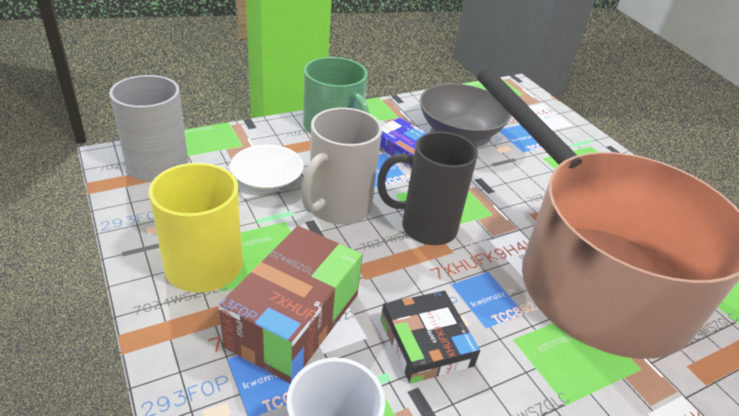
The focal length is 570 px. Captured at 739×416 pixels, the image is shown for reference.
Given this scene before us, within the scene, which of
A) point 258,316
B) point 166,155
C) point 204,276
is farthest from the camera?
point 166,155

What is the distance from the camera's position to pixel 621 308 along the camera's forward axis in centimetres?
53.3

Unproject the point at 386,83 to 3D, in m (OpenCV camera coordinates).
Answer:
(0.074, -0.544, 2.503)

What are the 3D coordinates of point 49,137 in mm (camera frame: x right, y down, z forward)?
(-1100, -243, 1966)

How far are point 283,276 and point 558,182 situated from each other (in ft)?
1.068

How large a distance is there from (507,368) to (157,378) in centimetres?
32.2

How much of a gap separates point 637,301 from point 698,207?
7.14 inches

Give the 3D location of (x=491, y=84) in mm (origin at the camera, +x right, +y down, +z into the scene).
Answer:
(151, -152, 705)

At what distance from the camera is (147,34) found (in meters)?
2.653

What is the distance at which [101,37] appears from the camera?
8.473 feet

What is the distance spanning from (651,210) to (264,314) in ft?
1.538

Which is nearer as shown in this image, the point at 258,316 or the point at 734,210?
the point at 258,316

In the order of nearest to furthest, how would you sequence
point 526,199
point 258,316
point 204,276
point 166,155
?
point 258,316
point 204,276
point 166,155
point 526,199

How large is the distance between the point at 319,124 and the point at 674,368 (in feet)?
1.484

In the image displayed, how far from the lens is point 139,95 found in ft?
2.333

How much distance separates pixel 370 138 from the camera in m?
0.678

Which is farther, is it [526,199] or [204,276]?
[526,199]

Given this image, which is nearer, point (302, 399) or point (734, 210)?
point (302, 399)

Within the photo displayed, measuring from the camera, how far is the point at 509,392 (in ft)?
1.729

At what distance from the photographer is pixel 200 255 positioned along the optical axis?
1.806 feet

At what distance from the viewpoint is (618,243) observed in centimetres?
69.8

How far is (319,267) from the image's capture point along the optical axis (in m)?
0.540

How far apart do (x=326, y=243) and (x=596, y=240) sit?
0.348m
